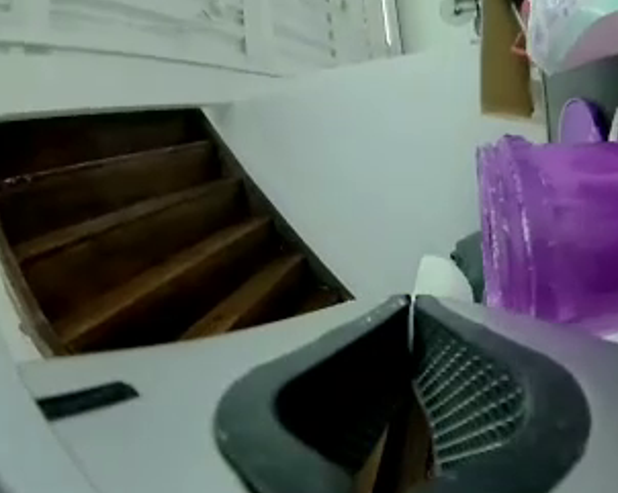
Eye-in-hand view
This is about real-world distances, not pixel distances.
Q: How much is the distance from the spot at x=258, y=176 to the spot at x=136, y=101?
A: 76 cm
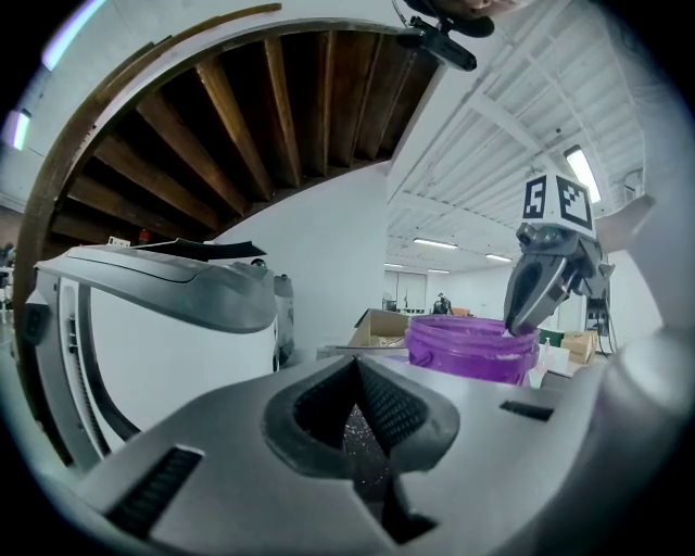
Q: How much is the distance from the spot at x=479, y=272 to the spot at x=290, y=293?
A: 591 cm
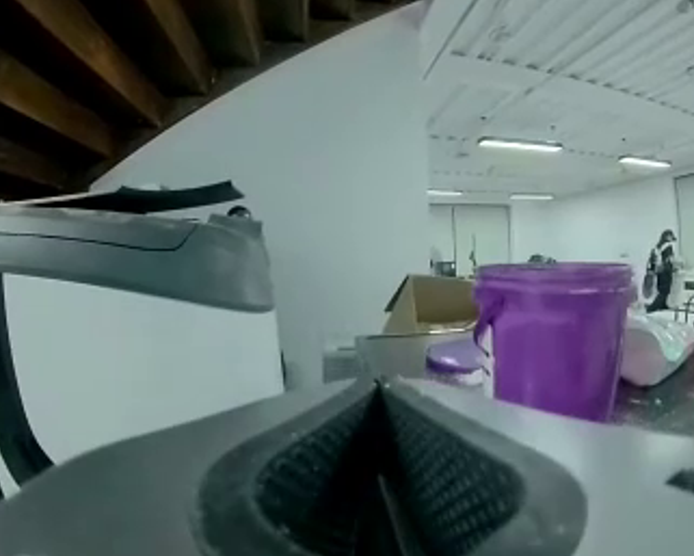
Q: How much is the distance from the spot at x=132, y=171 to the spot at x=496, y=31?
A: 250 cm
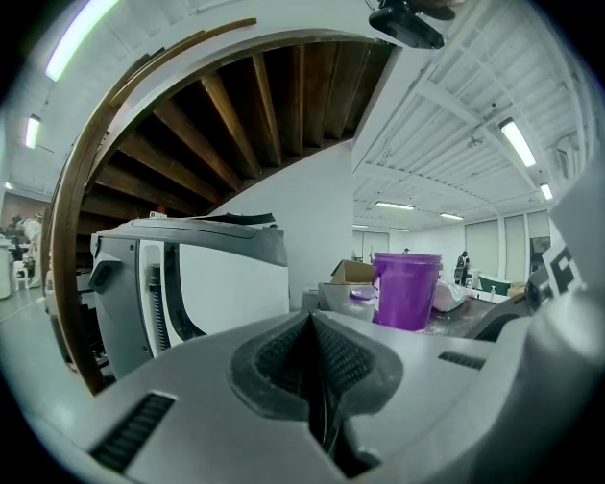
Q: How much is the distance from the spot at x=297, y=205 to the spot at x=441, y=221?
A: 532 cm
